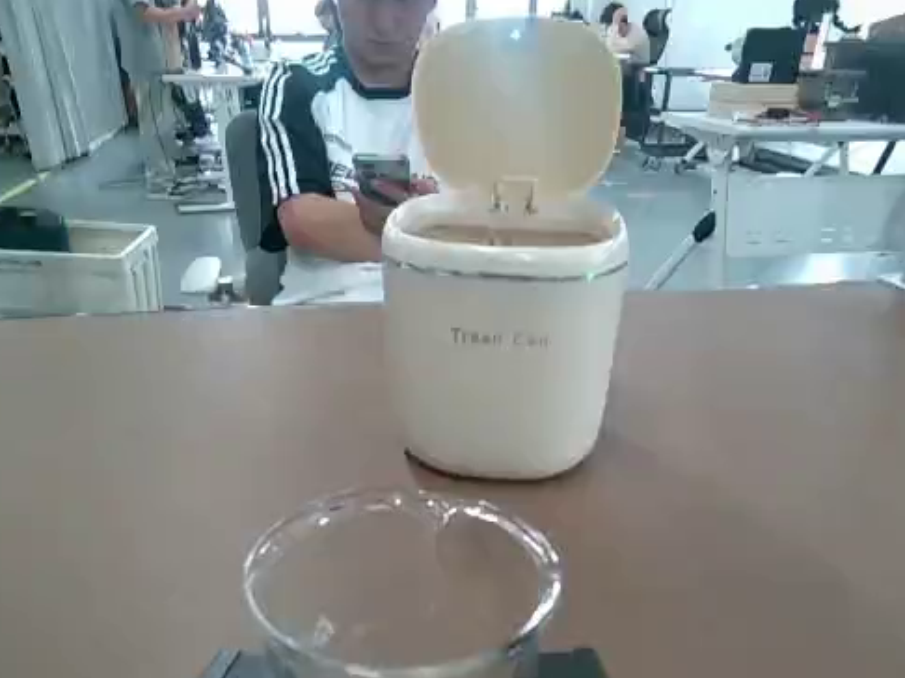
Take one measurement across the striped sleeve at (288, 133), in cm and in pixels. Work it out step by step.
True size ~ 9.2 cm
Edge pixels: (260, 138), (317, 128)
Apparent size = sqrt((317 - 260)**2 + (138 - 128)**2) = 58 px
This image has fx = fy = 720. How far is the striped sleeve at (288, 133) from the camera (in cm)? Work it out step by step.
Distance from the camera = focal length * true size / apparent size = 720 * 9.2 / 58 = 114.2 cm
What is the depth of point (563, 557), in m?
0.355
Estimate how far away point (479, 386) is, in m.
0.376
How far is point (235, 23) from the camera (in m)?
4.744
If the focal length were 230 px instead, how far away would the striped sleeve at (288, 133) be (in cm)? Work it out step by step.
Distance from the camera = focal length * true size / apparent size = 230 * 9.2 / 58 = 36.5 cm
